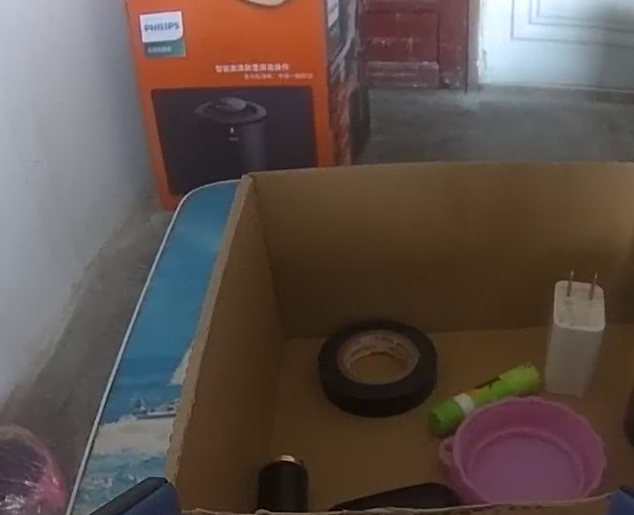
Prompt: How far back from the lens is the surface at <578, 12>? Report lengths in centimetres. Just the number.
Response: 183.7

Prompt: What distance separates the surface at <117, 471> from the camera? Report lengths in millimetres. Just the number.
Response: 326

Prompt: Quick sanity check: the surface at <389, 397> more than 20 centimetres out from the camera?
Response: yes

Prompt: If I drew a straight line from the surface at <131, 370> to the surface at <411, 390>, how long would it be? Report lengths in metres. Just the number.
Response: 0.171

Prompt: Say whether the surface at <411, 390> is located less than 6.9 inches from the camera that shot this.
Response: no

